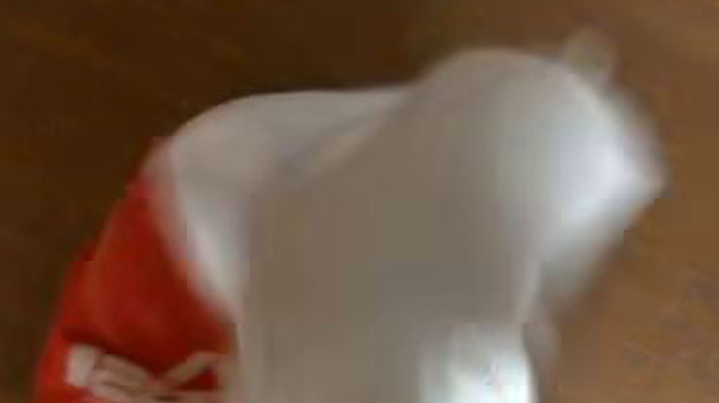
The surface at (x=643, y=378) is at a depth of 294 millimetres.
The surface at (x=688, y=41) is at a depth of 316 millimetres.
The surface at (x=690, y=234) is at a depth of 304 millimetres.
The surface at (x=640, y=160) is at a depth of 307 millimetres.
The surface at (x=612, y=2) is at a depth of 315 millimetres.
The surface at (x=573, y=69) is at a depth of 309 millimetres.
